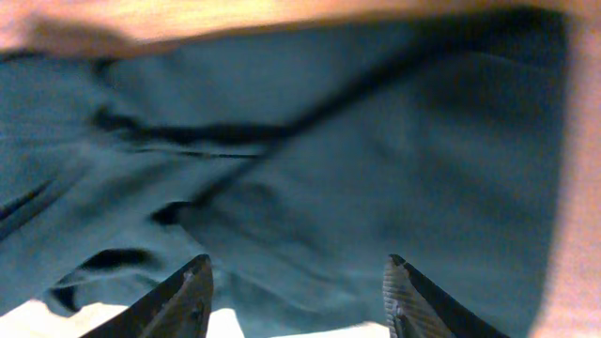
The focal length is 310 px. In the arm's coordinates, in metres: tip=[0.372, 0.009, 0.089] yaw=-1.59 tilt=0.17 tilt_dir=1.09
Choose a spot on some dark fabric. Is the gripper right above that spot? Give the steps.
Dark fabric: at (278, 168)
Where the gripper would land: (323, 172)
Offset right in the image ≈ -0.027 m
Offset up in the image ≈ 0.002 m
Image right, in the arm's axes = (cos(yaw), sin(yaw)) = (cos(-1.59), sin(-1.59)) = (-0.019, -1.000)
Image up, in the arm's axes = (-sin(yaw), cos(yaw)) = (1.000, -0.019)
Move = offset right × image right + offset up × image up = -0.027 × (-0.019, -1.000) + 0.002 × (1.000, -0.019) = (0.003, 0.027) m
Target = tip + move = (0.372, 0.009) + (0.003, 0.027) = (0.375, 0.036) m
Distance to move = √(0.003² + 0.027²) = 0.027 m
Lined up (within 0.02 m)? 0.027 ≥ 0.02, so no
